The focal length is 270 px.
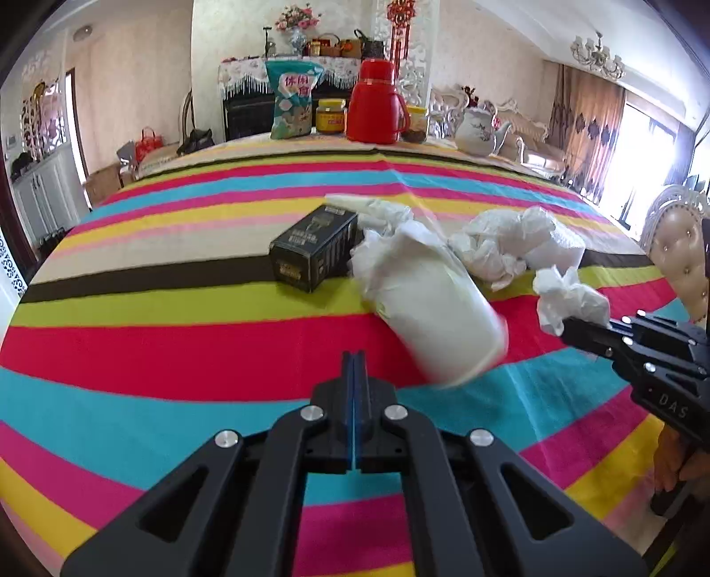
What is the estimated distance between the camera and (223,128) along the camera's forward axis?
1842 millimetres

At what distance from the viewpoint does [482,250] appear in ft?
0.689

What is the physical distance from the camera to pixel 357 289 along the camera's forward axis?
22.3 centimetres

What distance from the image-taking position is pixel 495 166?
0.600 m

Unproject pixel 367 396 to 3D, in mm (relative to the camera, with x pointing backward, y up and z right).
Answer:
(-86, -34, 4)

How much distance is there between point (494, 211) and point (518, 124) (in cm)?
457.3

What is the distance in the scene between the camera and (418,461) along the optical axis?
0.188ft

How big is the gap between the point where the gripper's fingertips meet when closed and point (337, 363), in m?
0.044

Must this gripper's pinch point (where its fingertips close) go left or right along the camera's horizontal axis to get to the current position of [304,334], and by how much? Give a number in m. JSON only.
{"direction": "left", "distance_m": 0.034}

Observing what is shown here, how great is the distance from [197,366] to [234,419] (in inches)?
1.90

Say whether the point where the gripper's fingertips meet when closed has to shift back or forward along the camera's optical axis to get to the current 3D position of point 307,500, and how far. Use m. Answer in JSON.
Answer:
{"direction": "back", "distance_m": 0.024}

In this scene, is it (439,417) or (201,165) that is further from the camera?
(201,165)

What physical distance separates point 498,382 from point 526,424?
0.038 metres

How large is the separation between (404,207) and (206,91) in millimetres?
2477

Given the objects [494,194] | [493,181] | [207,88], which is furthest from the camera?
[207,88]

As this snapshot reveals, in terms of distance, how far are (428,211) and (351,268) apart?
0.163m

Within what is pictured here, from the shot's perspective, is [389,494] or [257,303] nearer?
[389,494]

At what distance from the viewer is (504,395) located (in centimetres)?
15.5

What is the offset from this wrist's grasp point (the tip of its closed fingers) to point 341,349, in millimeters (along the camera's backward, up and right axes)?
(-49, -4, -9)

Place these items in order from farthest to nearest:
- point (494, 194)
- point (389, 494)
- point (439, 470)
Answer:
point (494, 194)
point (389, 494)
point (439, 470)

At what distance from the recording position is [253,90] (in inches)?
63.38

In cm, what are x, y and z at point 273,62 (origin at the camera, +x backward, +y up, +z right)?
(-48.4, 57.4, -20.3)

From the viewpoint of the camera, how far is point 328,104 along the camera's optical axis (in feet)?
2.010

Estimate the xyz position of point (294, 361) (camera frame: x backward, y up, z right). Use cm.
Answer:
(-17.0, -4.5, -3.8)

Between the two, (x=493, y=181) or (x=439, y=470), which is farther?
(x=493, y=181)

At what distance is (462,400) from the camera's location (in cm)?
15.4

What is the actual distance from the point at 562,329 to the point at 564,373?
7.3 centimetres
